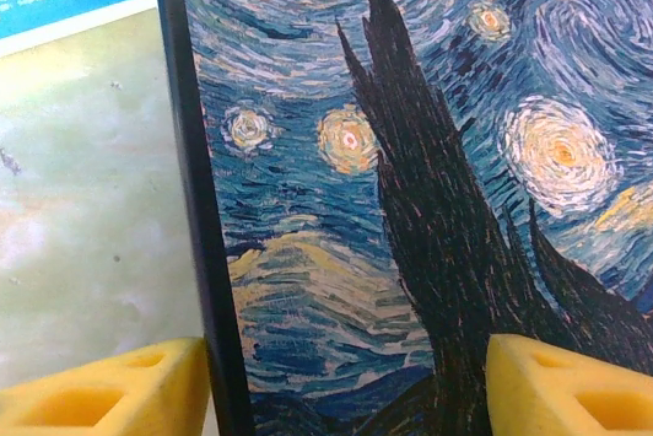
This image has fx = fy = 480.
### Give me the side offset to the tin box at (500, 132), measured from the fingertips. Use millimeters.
35 mm right.

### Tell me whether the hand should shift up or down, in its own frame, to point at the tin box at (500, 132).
Up.

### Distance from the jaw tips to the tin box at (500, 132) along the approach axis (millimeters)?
35 mm.

